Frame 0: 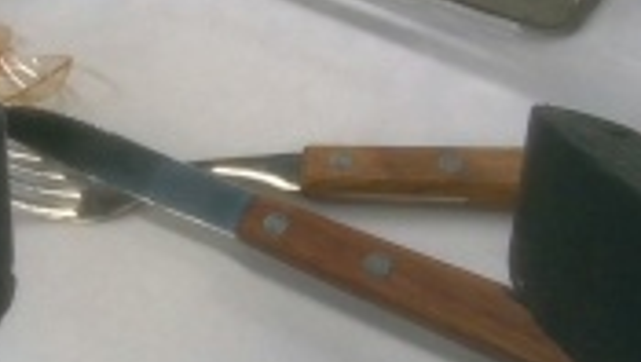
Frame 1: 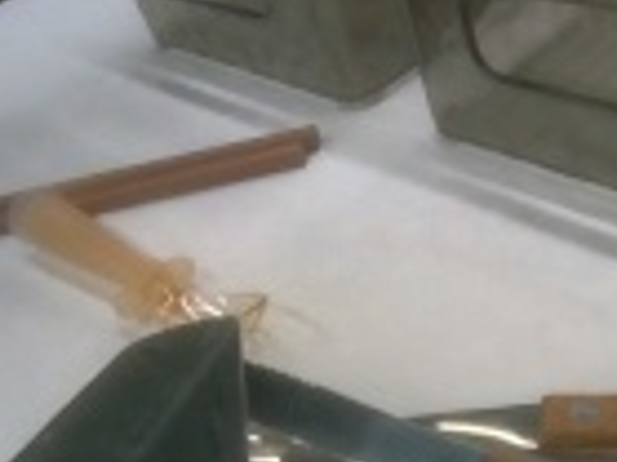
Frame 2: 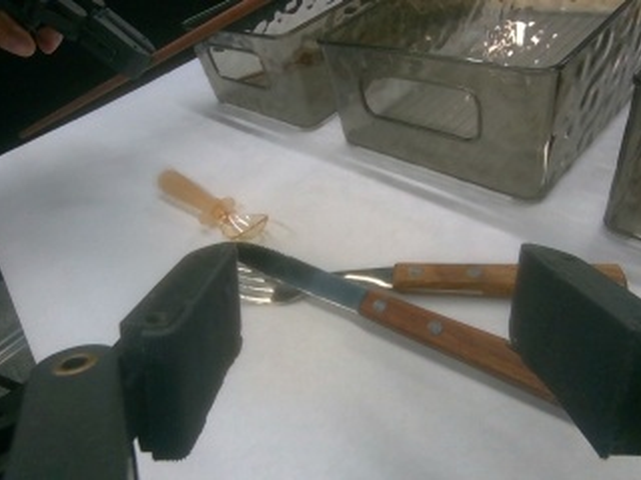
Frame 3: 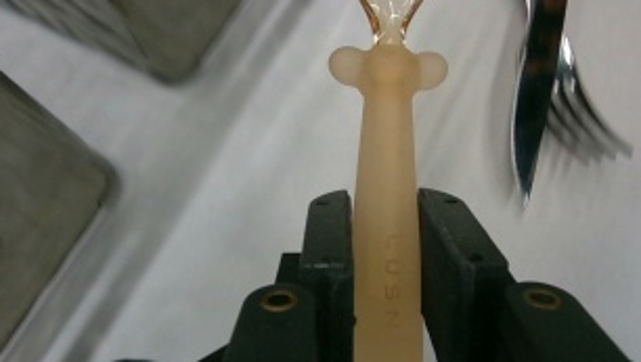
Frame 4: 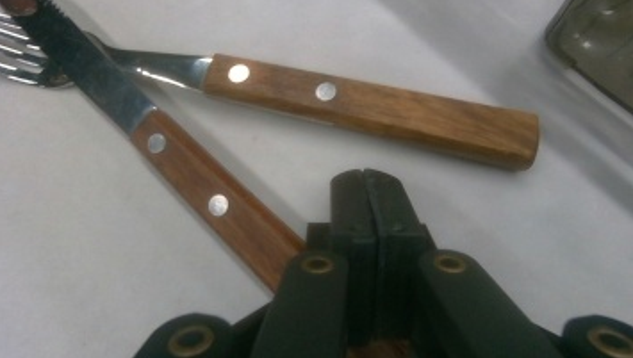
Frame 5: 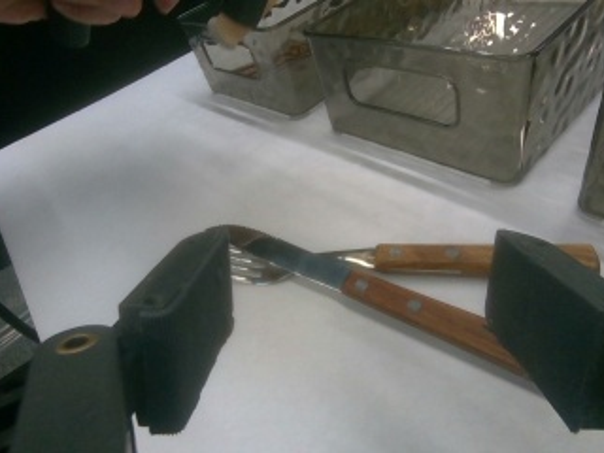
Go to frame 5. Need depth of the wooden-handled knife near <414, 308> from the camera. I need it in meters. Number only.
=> 0.176
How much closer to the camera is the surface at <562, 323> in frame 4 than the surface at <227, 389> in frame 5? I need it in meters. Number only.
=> 0.087
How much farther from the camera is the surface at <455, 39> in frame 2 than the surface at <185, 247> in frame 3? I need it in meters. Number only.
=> 0.223
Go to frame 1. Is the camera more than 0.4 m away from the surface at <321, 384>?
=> No
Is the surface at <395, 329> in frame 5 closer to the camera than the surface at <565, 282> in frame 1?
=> Yes
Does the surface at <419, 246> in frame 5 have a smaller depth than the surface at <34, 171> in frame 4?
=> No
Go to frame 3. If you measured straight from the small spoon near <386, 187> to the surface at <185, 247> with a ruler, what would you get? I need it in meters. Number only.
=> 0.093
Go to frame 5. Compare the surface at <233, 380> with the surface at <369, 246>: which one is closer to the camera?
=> surface at <233, 380>
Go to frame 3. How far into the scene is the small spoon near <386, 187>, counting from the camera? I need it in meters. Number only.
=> 0.083
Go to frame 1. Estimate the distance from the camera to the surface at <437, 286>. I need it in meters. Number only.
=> 0.271
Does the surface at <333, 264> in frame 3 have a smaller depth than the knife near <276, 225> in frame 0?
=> Yes
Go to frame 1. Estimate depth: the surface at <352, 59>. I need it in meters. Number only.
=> 0.353
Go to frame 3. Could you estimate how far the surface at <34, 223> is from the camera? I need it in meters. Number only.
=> 0.129
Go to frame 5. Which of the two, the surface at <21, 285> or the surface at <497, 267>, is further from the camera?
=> surface at <21, 285>
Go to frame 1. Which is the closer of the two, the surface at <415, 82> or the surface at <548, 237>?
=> surface at <548, 237>
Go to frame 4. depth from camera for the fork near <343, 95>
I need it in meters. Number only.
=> 0.112
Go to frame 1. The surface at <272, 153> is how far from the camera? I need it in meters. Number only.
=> 0.345
